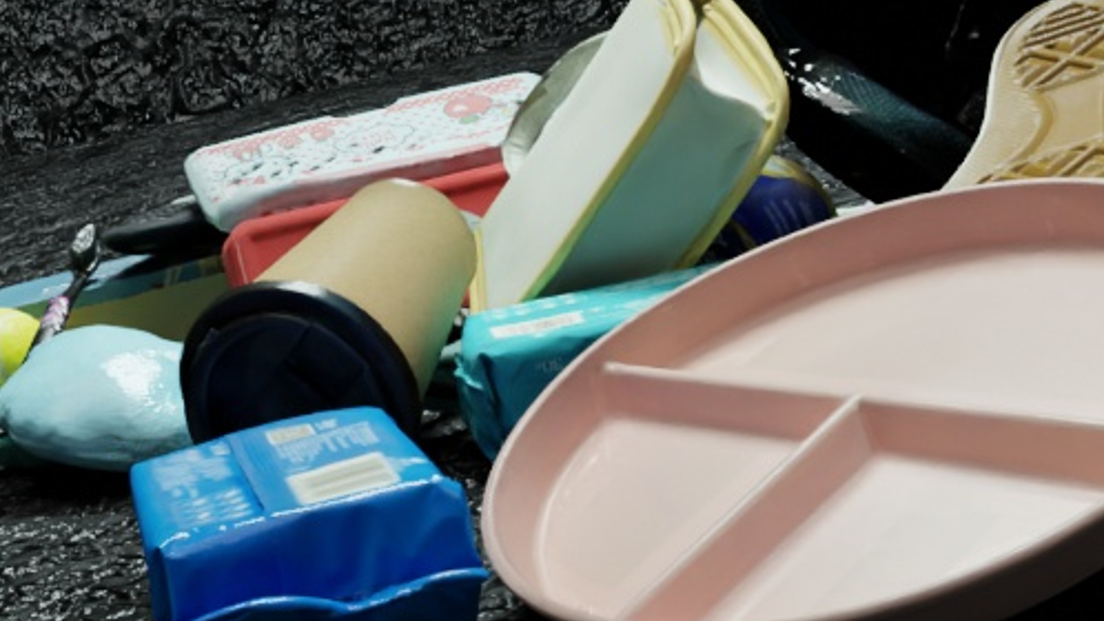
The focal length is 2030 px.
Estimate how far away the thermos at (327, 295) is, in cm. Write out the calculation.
Edge pixels: (197, 318), (457, 318)
Real span parallel to the image plane ≈ 9.9 cm
Span in the image = 457 - 197 = 260 px
Depth = focal length · real span / span in the image = 2030 · 9.9 / 260 = 77.3 cm
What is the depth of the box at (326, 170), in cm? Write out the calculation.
Edge pixels: (188, 185), (538, 78)
Real span parallel to the image plane ≈ 18.4 cm
Span in the image = √((538 - 188)² + (185 - 78)²) = 366 px
Depth = focal length · real span / span in the image = 2030 · 18.4 / 366 = 102.1 cm
